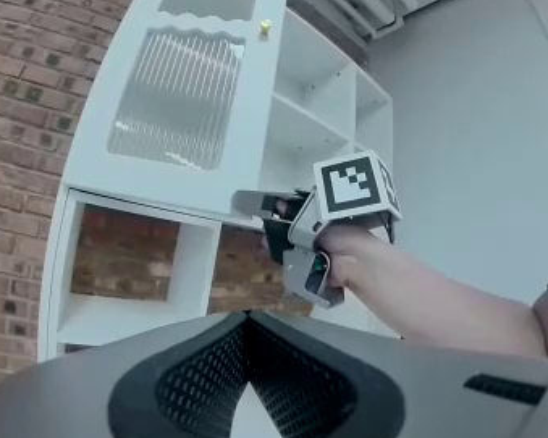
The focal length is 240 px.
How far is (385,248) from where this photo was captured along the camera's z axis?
241mm

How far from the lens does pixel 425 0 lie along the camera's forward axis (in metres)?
1.04

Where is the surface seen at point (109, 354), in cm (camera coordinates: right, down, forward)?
(-5.3, 4.7, 6.6)

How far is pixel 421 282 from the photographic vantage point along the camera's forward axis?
221 mm

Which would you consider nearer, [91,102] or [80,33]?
[91,102]

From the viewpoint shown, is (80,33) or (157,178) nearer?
(157,178)

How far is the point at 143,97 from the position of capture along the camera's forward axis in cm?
35.6

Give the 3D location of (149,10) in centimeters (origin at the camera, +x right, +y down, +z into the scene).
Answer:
(-23.3, -40.8, 33.7)

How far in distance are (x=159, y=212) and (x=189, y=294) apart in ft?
0.69

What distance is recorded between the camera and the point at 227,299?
841 mm

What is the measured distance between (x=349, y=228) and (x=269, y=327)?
17.3cm

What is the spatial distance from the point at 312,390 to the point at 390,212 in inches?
7.52

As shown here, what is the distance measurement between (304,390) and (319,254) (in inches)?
6.98

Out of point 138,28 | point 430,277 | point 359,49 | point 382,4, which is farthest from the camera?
point 359,49

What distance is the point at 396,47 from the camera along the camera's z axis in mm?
1311

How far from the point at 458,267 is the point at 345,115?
0.84 m

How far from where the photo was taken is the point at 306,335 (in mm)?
92

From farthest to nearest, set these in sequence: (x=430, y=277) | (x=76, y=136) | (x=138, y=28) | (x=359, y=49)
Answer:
(x=359, y=49) > (x=138, y=28) > (x=76, y=136) > (x=430, y=277)

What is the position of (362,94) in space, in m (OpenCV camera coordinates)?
(0.392, -0.521, 0.948)

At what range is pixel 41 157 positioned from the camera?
46.3 centimetres

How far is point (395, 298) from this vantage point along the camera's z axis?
0.23m

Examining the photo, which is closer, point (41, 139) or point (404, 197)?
point (41, 139)

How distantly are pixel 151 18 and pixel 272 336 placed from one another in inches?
21.61
